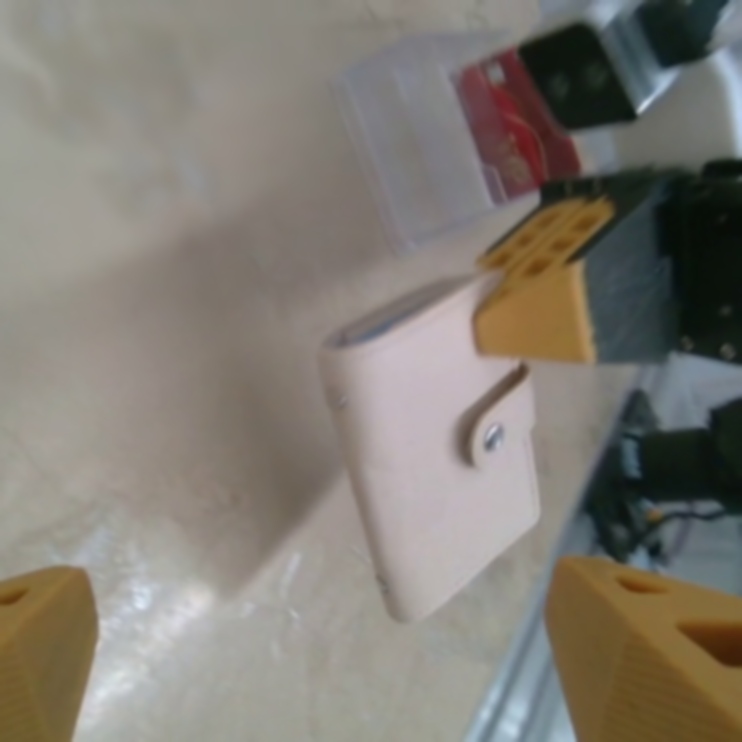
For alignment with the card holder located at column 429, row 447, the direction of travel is right.
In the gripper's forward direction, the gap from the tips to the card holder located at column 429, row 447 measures 9.4 cm.
